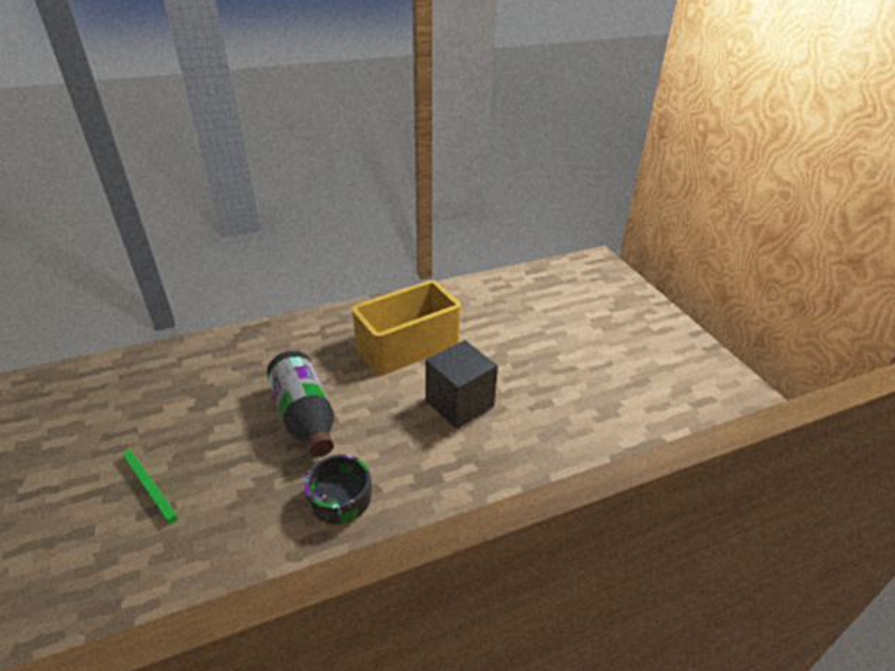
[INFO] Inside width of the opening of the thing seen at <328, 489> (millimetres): 66
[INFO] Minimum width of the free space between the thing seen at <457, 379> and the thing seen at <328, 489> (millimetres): 138
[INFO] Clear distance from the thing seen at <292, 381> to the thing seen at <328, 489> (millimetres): 18
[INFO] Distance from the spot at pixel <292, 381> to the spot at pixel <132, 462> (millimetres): 209
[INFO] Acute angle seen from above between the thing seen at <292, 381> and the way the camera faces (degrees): 26
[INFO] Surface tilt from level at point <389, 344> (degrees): 90
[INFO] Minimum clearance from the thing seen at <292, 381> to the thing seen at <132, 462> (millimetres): 151
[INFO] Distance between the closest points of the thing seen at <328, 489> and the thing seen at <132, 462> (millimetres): 143
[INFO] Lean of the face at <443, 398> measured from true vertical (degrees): 0
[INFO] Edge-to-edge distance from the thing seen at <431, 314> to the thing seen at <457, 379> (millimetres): 68
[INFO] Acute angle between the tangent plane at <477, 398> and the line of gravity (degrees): 0
